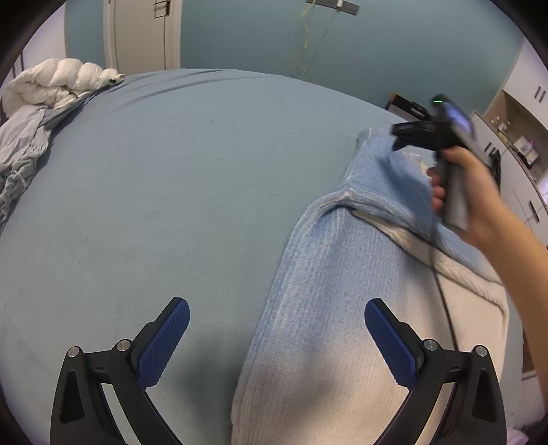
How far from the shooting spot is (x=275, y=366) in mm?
176

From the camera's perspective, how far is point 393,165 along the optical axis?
1.238ft

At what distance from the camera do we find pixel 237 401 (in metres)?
0.157

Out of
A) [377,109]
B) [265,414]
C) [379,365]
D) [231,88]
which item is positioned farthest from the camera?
[377,109]

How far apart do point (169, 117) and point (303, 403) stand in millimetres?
548

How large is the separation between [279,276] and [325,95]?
60.9 cm

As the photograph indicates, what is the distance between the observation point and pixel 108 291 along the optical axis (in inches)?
7.59

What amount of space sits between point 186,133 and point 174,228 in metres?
0.218

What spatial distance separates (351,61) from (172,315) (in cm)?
168.3

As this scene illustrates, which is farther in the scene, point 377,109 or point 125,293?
point 377,109

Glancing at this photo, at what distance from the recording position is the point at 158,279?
217 mm

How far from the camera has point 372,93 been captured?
47.58 inches

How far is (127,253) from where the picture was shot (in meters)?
0.222

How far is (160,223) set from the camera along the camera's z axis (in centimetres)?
25.2

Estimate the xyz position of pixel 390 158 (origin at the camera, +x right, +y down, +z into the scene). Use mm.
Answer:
(248, -167, 389)

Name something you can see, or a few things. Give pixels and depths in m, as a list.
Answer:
- blue bed sheet [154, 188]: 0.277 m
- blue-to-cream knit sweater [342, 290]: 0.235 m

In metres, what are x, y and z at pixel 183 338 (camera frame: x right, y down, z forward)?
(-0.099, 0.110, 0.191)

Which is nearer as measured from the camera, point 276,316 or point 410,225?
point 276,316
